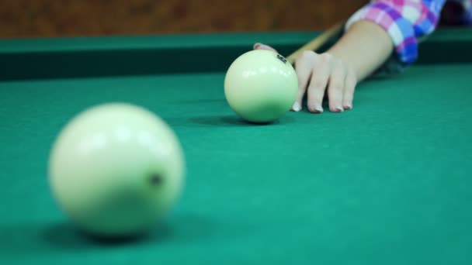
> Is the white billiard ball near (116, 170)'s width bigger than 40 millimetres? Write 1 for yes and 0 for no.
1
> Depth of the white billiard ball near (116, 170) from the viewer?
Around 46.8 centimetres.
